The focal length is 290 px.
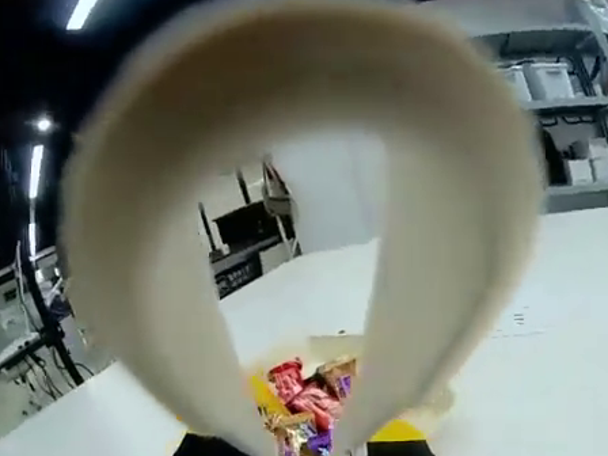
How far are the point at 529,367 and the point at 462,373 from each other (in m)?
0.069

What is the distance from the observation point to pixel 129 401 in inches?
12.31

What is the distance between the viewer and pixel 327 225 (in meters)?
2.663

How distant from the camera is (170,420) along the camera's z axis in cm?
25.4

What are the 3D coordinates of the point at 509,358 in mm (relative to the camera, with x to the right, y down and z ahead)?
(197, 113, 197)

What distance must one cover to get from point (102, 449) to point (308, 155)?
262.1 centimetres

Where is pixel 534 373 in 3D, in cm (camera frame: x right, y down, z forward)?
(20.3, 11.4, 16.4)

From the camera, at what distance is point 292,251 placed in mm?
2680

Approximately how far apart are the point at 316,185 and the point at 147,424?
98.05 inches

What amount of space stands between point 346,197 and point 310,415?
7.919 feet

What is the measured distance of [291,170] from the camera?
2.744 m

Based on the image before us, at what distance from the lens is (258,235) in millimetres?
2814

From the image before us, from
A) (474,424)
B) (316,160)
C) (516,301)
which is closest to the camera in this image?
(474,424)

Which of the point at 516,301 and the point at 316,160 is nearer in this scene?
the point at 516,301

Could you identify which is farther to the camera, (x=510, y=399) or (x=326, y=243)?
(x=326, y=243)

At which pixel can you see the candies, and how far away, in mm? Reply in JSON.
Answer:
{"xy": [312, 430], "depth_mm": 155}

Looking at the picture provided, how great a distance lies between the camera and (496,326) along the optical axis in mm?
256

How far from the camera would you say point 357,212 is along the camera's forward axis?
249.9cm
